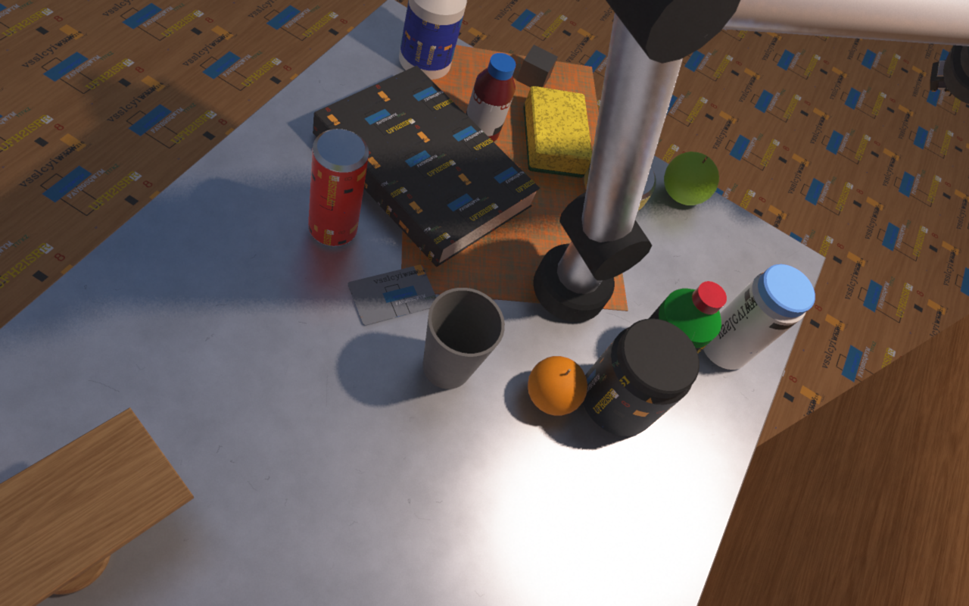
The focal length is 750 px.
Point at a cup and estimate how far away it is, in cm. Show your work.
Location: (461, 332)
Opposite edges: (424, 371), (488, 296)
Apparent size = √((488 - 424)² + (371 - 296)²) = 99 px
Real size ≈ 9.9 cm
Depth = focal length · real size / apparent size = 750 · 9.9 / 99 = 75.0 cm
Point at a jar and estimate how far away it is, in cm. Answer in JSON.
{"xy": [640, 376], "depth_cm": 69.2}
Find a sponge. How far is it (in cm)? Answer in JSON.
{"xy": [557, 132], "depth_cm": 92.7}
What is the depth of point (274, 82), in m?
1.717
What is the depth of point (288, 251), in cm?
80.1
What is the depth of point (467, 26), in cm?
196.4
